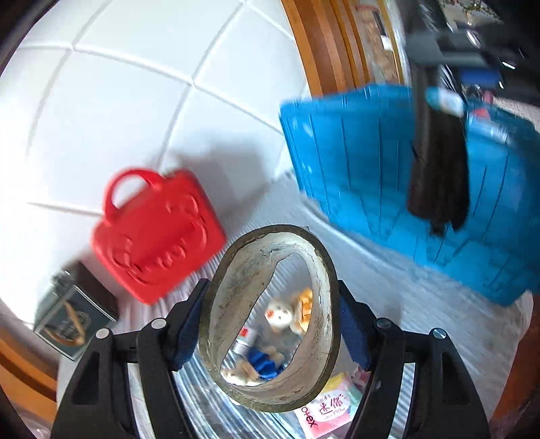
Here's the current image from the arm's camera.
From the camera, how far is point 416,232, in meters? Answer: Somewhere near 0.254 meters.
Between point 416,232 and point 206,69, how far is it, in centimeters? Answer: Best guess: 66.3 centimeters.
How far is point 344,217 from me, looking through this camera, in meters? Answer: Around 0.378 meters.
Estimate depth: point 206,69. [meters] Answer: Around 0.462 meters.
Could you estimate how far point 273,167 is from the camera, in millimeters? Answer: Approximately 757 millimeters.
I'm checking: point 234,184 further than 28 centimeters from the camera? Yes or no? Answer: Yes.
